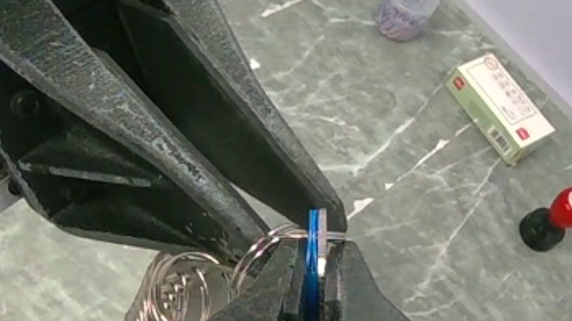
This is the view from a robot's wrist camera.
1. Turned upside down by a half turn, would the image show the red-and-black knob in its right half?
no
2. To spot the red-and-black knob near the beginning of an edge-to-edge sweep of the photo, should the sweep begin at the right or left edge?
right
